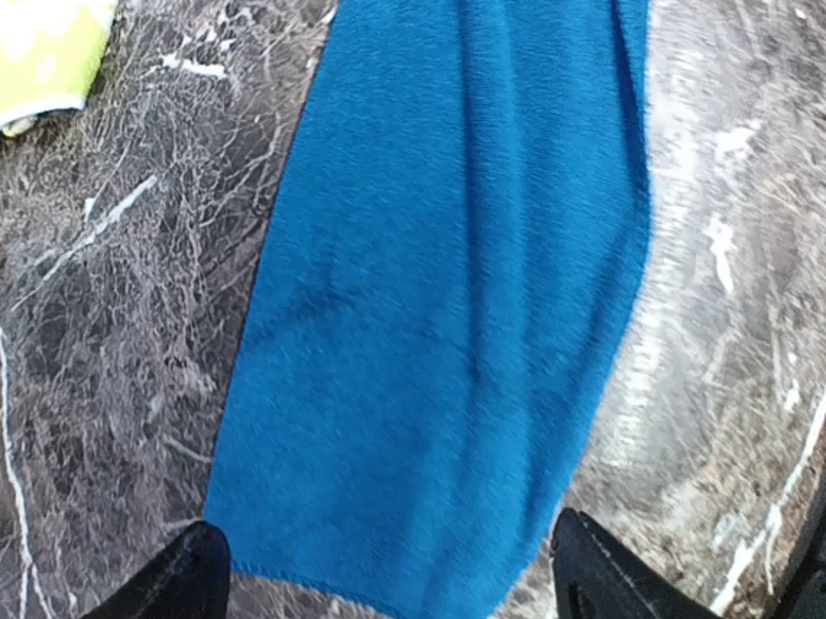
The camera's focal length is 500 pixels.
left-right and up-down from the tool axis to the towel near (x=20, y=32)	19.8cm left, 13.2cm up
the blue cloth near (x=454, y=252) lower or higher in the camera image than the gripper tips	higher
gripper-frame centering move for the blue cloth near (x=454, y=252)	2.3cm right, 2.7cm up
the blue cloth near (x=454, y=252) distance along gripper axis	10.0cm
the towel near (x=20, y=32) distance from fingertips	29.2cm
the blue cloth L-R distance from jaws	2.3cm right
